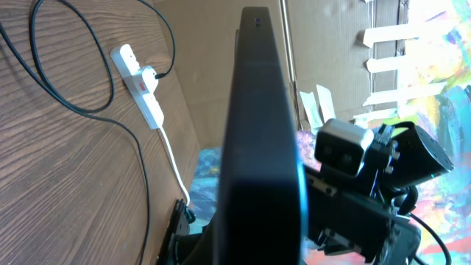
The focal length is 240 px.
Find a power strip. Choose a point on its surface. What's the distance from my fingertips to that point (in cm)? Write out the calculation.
Where the fingertips would meet: at (233, 218), depth ≈ 9.5 cm
Power strip: at (137, 76), depth ≈ 51.5 cm
Ahead = object depth − fingertip depth = 51.5 − 9.5 = 42.0 cm
Right of the fingertips ≈ -21.1 cm
Down from the fingertips ≈ -15.6 cm
Distance = √(ahead² + right² + down²) = √(42.0² + (-21.1)² + (-15.6)²) = 49.5 cm
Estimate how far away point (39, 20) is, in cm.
33.0
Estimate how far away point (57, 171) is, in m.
0.310
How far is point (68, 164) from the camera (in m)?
0.330
